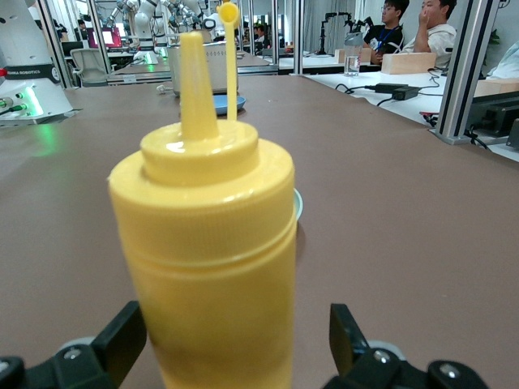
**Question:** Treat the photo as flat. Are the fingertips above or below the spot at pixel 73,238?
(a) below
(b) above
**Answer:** a

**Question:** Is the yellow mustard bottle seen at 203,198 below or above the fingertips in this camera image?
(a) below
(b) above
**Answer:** b

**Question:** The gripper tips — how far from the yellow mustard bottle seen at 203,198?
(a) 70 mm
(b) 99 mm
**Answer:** b

